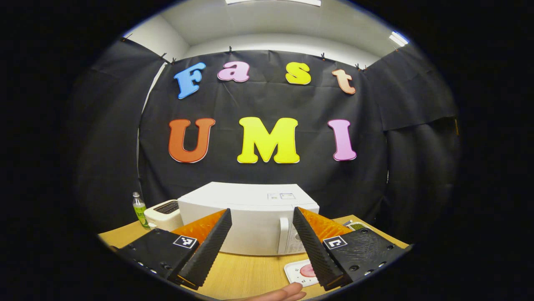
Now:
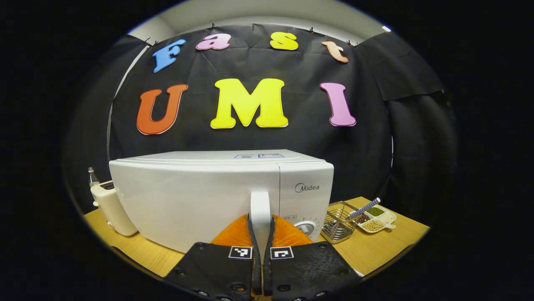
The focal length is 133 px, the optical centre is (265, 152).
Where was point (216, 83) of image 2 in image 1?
[240, 121]
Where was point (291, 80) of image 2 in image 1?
[303, 119]
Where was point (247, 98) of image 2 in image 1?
[267, 137]
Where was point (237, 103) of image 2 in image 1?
[259, 141]
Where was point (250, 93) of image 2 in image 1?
[269, 132]
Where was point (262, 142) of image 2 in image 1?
[278, 175]
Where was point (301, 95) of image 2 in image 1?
[311, 134]
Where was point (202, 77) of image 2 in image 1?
[227, 112]
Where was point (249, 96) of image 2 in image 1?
[268, 136]
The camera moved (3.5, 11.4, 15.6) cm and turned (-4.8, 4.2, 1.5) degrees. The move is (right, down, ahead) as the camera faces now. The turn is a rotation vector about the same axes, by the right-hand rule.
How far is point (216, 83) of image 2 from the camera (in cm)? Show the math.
In image 1: (240, 121)
Lens distortion: too large to triangulate
Depth by eye ≈ 51.2 cm
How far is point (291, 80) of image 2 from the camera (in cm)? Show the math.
In image 1: (303, 119)
Lens distortion: too large to triangulate
Depth by eye ≈ 53.9 cm
